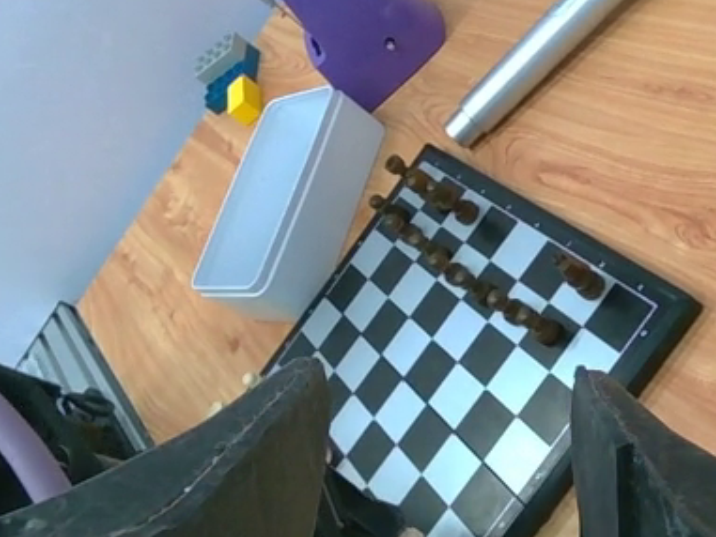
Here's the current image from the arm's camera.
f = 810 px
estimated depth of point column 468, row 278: 49.6 cm
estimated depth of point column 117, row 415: 79.2 cm
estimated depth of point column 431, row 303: 54.1 cm
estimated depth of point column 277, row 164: 75.4 cm
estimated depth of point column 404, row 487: 48.6 cm
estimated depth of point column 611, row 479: 9.3 cm
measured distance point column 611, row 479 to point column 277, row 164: 67.8 cm
